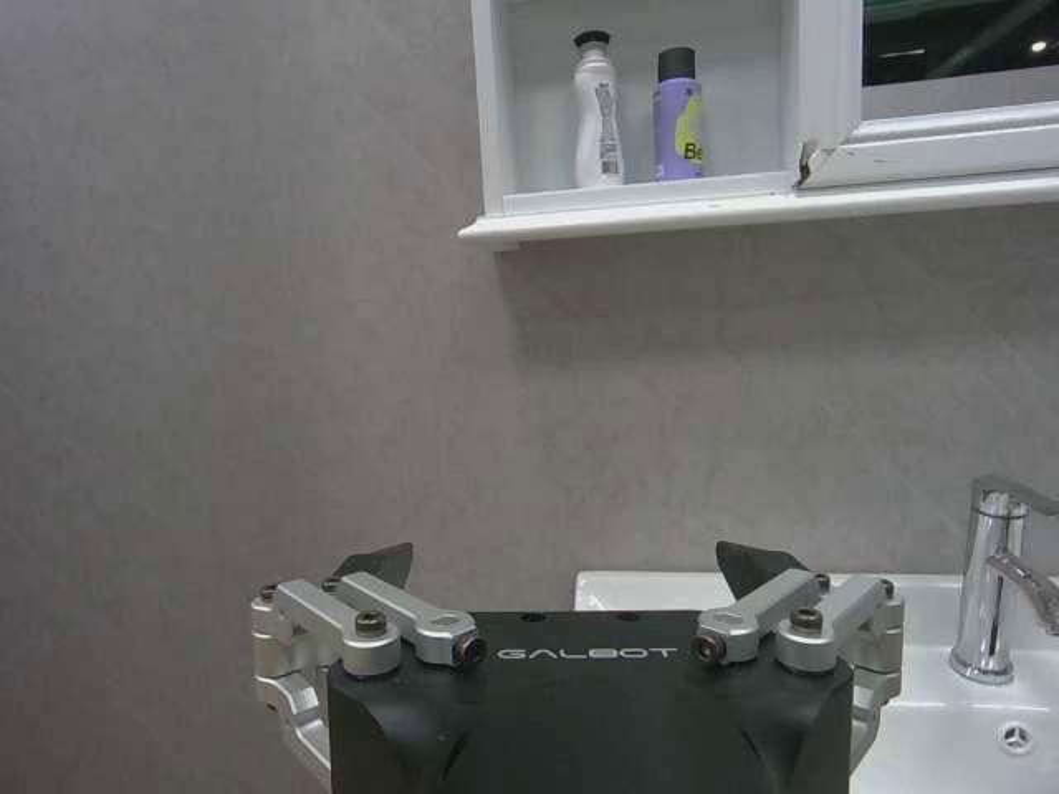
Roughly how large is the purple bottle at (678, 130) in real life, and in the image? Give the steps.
Actual span ≈ 11.8 cm
Edges: (677, 48), (680, 179)
Span in pixels = √((680 - 677)² + (179 - 48)²) = 131 px
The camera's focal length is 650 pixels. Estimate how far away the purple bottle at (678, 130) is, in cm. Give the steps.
Distance from the camera = focal length × actual span / span in pixels = 650 × 11.8 / 131 = 58.5 cm
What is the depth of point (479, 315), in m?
0.712
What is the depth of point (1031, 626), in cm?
63.5
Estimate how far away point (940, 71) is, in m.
0.573
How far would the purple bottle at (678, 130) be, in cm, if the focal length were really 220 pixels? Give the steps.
Distance from the camera = focal length × actual span / span in pixels = 220 × 11.8 / 131 = 19.8 cm
